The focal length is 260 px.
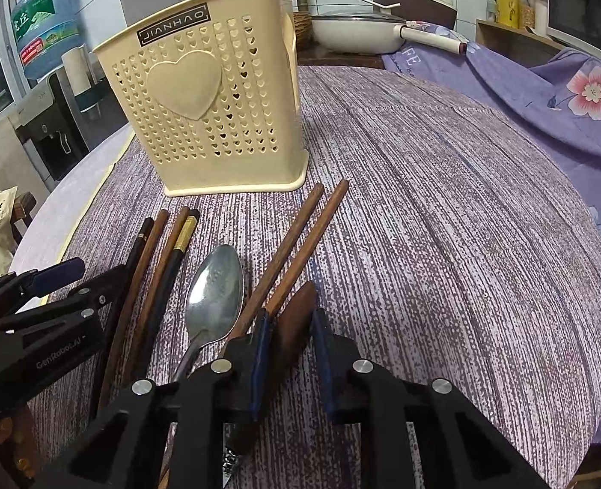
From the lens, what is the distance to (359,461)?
0.083 metres

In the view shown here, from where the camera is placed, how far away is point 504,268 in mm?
135

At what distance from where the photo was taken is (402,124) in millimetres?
266

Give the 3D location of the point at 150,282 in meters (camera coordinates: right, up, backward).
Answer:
(-0.104, -0.026, -0.160)

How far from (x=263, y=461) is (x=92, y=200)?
1.073 ft

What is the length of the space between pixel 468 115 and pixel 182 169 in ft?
1.200

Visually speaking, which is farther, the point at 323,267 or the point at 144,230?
the point at 144,230

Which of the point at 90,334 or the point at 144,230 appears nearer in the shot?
the point at 90,334

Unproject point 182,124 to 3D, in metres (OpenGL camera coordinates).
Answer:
(-0.086, 0.088, -0.165)

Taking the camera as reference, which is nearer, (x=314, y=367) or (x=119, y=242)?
(x=314, y=367)

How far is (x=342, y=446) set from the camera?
0.089m

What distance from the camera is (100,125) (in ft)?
2.253

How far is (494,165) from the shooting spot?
207 mm

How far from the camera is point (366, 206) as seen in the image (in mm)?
184

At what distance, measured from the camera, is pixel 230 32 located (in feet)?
0.361

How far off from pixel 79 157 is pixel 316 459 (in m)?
1.057

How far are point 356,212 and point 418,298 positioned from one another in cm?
7.5

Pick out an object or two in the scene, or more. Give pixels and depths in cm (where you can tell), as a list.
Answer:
- purple flowered cloth (568, 100)
- cream heart-pattern utensil holder (213, 113): 15.6 cm
- pan (354, 31): 51.1 cm
- metal spoon (215, 289): 12.8 cm
- wooden-handled utensil (296, 327): 12.0 cm
